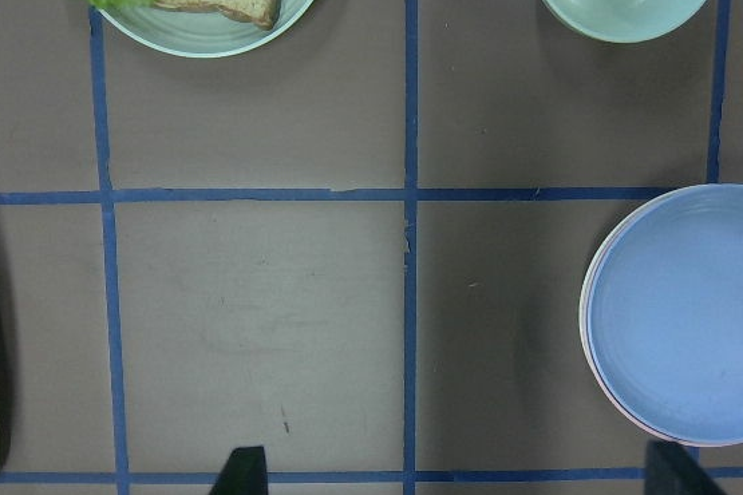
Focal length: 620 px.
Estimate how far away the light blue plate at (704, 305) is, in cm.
48.3
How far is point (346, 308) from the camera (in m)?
0.506
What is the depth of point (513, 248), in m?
0.504
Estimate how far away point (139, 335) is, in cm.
50.6
